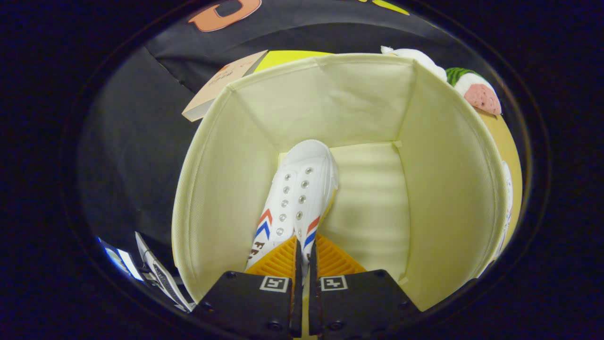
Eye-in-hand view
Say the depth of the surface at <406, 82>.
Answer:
0.103 meters
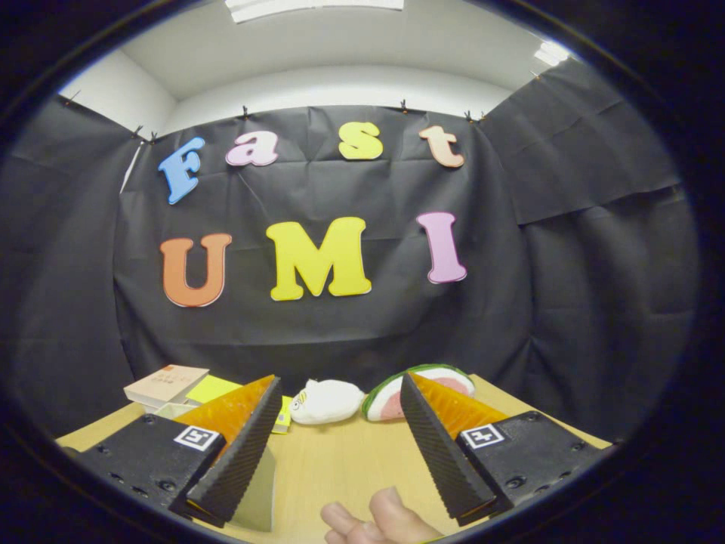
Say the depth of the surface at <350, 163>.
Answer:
0.874 meters
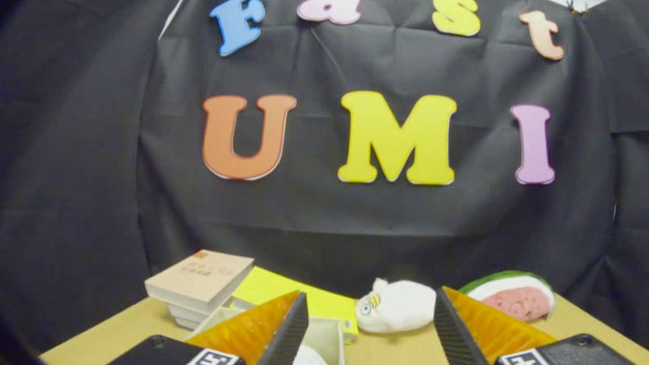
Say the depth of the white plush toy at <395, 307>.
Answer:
0.486 meters
